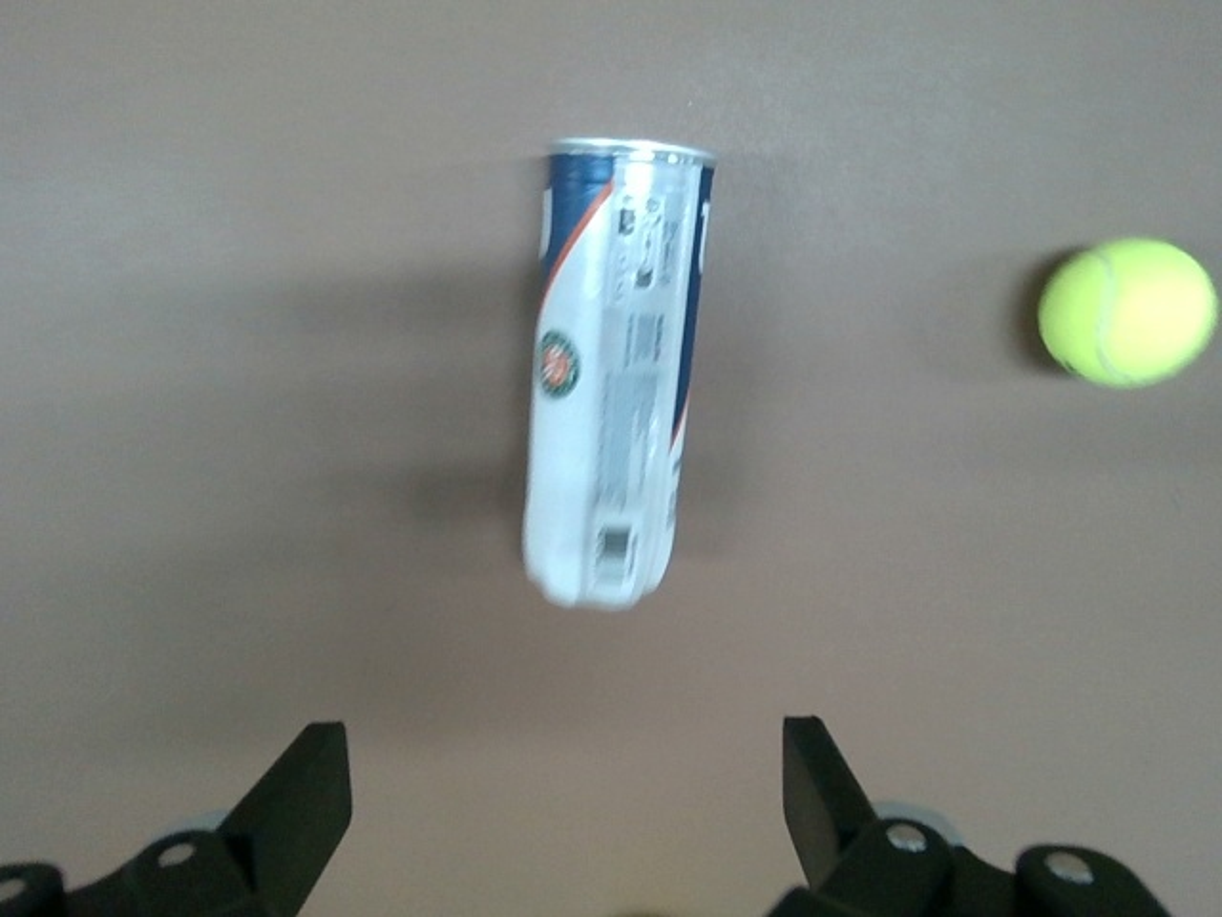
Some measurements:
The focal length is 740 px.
Before I do anything, I need to know how wide the can is. Report lengths in inches. Return JSON. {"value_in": 2.9}
Where along the depth axis is the can, counting from the camera? Report lengths in inches. Return JSON. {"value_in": 12.1}
Give the true size of the can along its longest axis. Report lengths in inches. Return JSON. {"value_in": 8.4}
